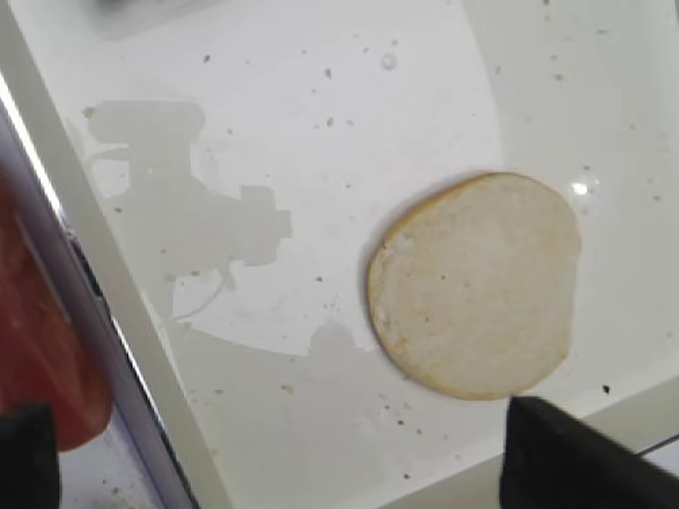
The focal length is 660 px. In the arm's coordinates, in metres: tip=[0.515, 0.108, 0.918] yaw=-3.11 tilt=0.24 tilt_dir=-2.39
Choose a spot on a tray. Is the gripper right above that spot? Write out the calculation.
Tray: pixel (250, 136)
Where the gripper would land: (212, 294)
Gap right in the picture ≈ 0.016 m
Gap up in the picture ≈ 0.058 m
Picture right, in the arm's axes = (cos(yaw), sin(yaw)) = (cos(-3.11), sin(-3.11)) = (-1.000, -0.032)
Picture up, in the arm's axes = (-sin(yaw), cos(yaw)) = (0.032, -1.000)
Move = gap right × picture right + gap up × picture up = 0.016 × (-1.000, -0.032) + 0.058 × (0.032, -1.000) = (-0.014, -0.059) m
Target = tip + move = (0.515, 0.108) + (-0.014, -0.059) = (0.501, 0.049) m
Distance to move = √((-0.014)² + (-0.059)²) = 0.061 m
Lined up (within 0.02 m)? 0.061 ≥ 0.02, so no
